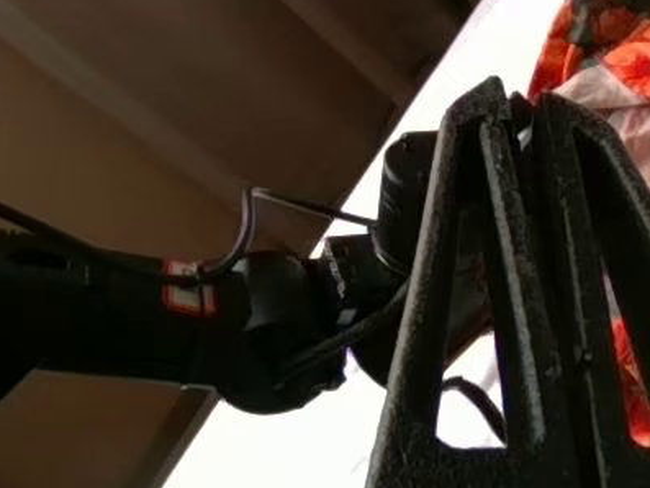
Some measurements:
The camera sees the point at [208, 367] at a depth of 55cm.
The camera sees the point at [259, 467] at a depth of 99cm.
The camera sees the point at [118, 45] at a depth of 179cm.
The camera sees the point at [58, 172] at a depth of 177cm.
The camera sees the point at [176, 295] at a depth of 53cm.
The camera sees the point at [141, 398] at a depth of 193cm.
